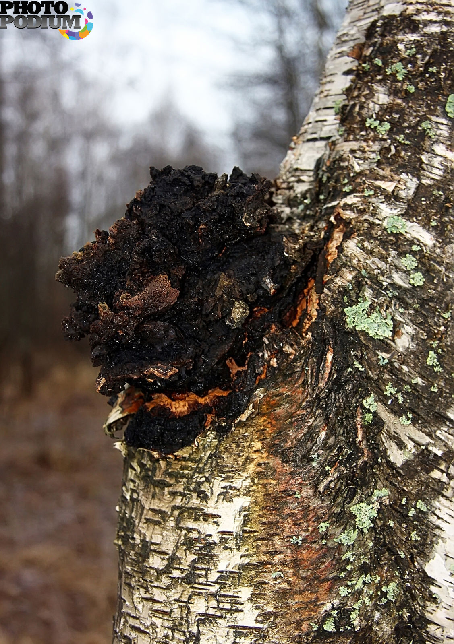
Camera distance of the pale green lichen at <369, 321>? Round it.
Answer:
60 cm.
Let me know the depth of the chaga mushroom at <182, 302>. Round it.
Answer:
61 cm.
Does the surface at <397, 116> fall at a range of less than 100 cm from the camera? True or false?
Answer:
True.
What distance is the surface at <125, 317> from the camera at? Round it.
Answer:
59 cm.
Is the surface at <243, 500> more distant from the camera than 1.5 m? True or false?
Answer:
False.
